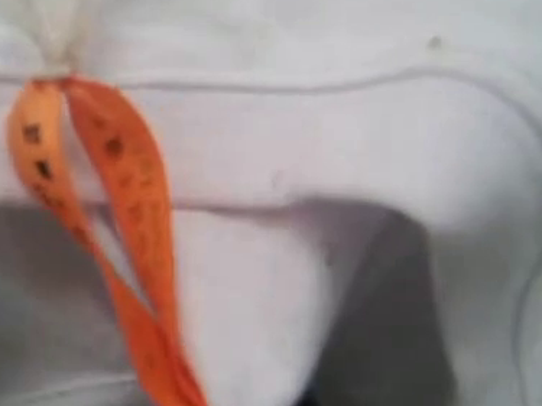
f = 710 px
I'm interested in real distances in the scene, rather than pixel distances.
From point column 184, row 58 to point column 234, row 64 it is 8 millimeters.
Point column 203, row 59 lies at roughly 110 millimeters from the camera.
Relative to the camera, point column 22, row 23 sits at a depth of 108 millimeters.
In camera coordinates, point column 117, row 70 has a depth of 108 millimeters.
